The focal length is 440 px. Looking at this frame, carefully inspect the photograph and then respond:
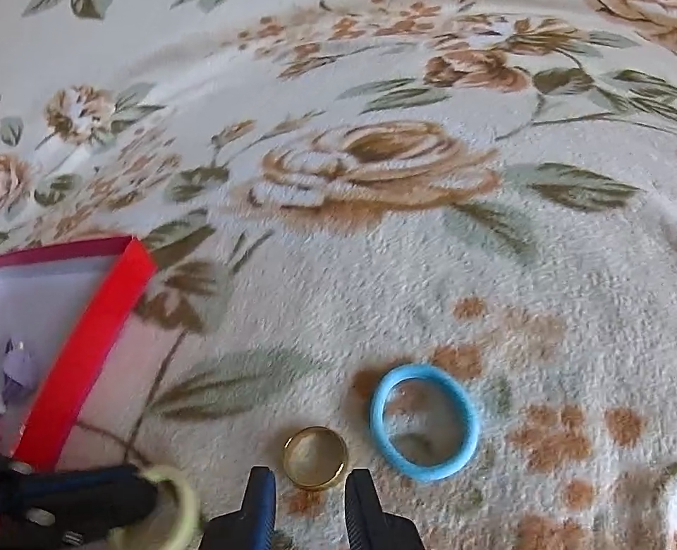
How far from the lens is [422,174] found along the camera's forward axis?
22.8 centimetres

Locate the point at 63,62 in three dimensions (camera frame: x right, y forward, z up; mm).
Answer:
(-321, 413, 286)

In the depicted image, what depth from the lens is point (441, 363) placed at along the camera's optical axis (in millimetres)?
149

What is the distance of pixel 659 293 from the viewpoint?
14.1 cm

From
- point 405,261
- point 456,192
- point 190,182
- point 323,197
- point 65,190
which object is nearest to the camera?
point 405,261

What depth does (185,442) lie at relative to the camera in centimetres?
15.4

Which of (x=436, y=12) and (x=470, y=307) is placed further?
(x=436, y=12)

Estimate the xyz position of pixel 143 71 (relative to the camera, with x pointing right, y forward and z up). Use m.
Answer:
(-0.214, 0.430, 0.248)

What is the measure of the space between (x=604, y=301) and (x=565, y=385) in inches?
1.65

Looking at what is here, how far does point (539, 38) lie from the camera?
33.3 centimetres

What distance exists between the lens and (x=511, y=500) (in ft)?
0.357

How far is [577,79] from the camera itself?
0.287m

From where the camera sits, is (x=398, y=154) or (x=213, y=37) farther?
(x=213, y=37)

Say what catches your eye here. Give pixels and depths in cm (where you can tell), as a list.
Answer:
- gold ring (315, 456)
- floral blanket (435, 280): 17.6 cm

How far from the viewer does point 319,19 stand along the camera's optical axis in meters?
0.400

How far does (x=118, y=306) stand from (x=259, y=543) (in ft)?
0.572

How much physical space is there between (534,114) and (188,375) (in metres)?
0.263

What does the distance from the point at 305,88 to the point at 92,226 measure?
215 millimetres
